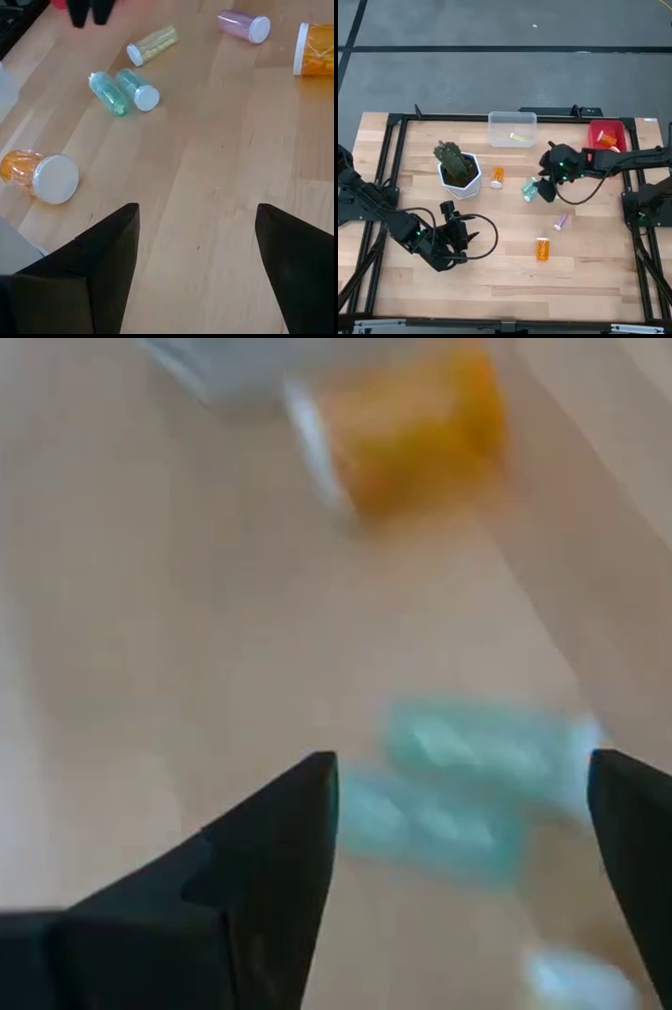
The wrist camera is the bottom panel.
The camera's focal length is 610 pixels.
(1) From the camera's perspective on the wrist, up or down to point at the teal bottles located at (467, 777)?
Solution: down
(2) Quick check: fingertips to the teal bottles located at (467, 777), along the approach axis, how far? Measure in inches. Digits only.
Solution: 2.6
